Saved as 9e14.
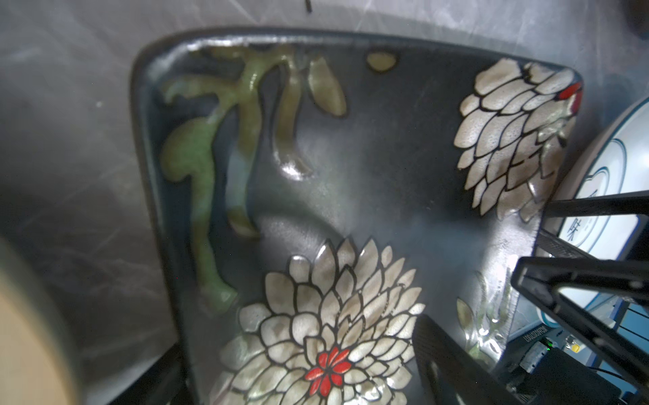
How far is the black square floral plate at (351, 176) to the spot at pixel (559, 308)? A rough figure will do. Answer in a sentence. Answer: They're about 10 cm apart.
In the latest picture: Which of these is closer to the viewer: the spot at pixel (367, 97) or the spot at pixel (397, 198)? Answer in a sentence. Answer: The spot at pixel (367, 97) is closer to the camera.
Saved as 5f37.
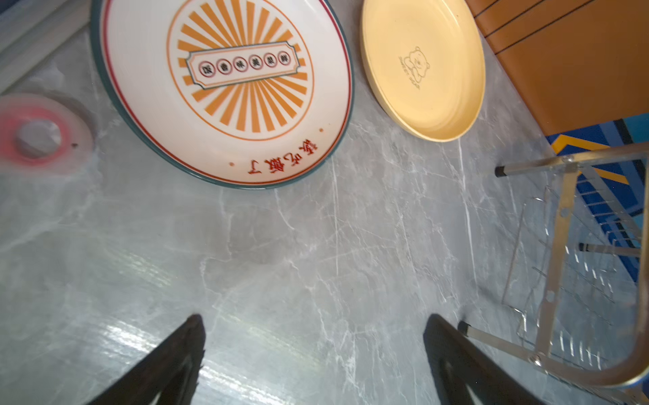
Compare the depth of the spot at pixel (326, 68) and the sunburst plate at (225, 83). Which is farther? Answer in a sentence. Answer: My answer is the spot at pixel (326, 68).
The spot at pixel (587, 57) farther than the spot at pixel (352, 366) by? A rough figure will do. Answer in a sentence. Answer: It's 11 cm farther away.
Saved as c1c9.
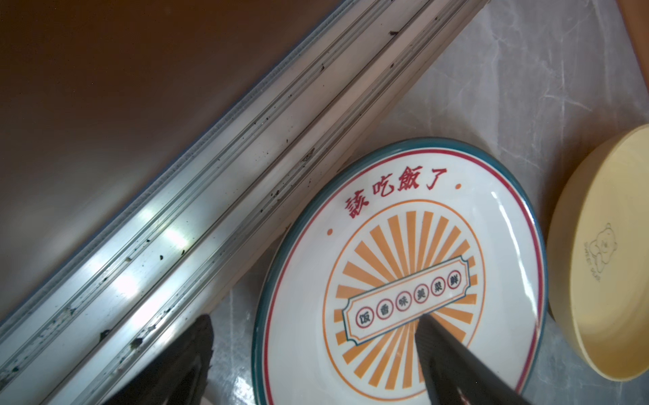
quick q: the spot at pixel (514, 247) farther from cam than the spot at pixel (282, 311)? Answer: Yes
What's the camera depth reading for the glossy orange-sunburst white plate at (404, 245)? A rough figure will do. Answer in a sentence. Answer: I'd say 14 cm.
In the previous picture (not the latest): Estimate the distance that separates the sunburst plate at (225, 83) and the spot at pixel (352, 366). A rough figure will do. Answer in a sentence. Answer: My estimate is 29 cm.
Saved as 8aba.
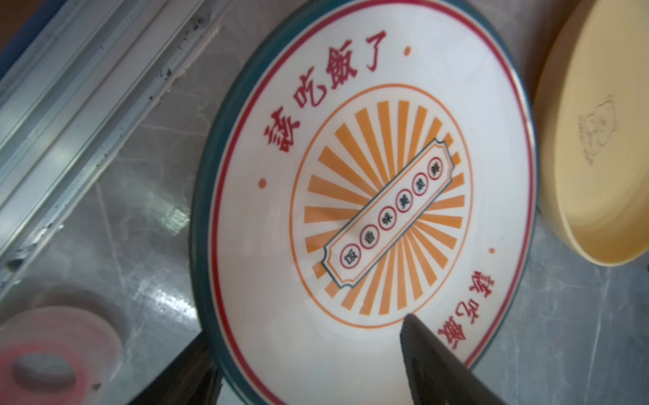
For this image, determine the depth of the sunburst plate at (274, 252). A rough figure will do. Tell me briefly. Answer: Maybe 10 cm.
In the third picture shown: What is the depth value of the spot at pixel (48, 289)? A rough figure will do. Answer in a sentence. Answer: The depth is 11 cm.
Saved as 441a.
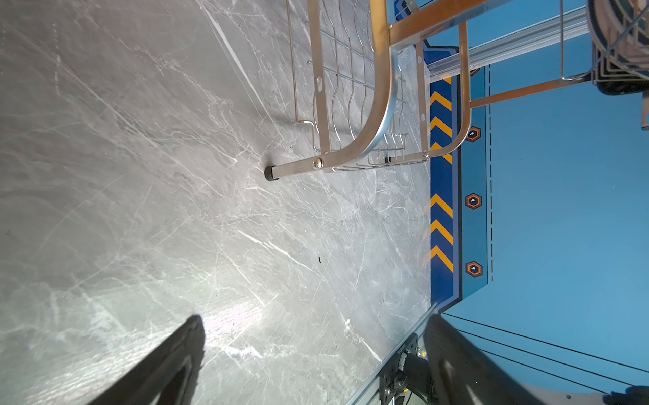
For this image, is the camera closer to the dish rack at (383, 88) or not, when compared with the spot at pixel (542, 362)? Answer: Yes
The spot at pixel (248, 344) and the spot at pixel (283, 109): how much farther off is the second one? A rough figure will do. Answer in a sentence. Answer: I'd say 4 cm.
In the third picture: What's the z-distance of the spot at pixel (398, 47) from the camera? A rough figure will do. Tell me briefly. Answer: 15 cm from the camera.
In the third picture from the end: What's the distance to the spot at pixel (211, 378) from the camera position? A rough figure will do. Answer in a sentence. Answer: I'd say 12 cm.
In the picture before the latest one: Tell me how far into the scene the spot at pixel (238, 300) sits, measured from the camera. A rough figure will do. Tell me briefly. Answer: 9 cm or so.
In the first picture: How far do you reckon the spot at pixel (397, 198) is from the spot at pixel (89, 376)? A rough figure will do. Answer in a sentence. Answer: My estimate is 14 cm.
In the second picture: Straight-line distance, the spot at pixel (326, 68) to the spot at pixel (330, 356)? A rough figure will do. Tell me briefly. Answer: Roughly 27 cm in a straight line.
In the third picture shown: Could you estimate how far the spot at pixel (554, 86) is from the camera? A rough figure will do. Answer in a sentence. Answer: It's 19 cm away.
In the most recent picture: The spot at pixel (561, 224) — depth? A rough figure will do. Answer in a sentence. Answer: That's 59 cm.
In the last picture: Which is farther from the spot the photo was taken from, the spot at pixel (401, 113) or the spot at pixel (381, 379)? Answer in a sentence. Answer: The spot at pixel (401, 113) is the farther one.
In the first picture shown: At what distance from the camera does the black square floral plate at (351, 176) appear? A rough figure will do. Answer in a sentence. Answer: It's roughly 9 cm from the lens.
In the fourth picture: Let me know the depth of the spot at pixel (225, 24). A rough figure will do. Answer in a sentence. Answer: Its depth is about 10 cm.
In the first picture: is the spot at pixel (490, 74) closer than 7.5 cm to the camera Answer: No
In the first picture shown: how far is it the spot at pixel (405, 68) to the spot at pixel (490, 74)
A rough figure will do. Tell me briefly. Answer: Estimated: 4 cm.
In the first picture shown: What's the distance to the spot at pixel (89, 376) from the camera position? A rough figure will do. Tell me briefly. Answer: Approximately 9 cm.
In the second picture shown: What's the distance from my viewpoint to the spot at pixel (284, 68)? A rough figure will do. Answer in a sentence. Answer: It's about 22 cm away.
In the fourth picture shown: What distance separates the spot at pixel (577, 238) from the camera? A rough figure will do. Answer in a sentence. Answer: I'd say 18 cm.
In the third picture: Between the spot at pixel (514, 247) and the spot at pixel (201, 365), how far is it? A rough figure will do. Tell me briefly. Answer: Somewhere around 20 cm.
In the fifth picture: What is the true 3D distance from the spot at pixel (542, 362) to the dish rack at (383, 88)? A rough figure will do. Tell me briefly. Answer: Just about 86 cm.
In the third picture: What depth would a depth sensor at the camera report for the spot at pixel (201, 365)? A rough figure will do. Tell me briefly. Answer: 8 cm from the camera.
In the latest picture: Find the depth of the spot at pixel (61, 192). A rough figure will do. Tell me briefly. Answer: Around 14 cm.
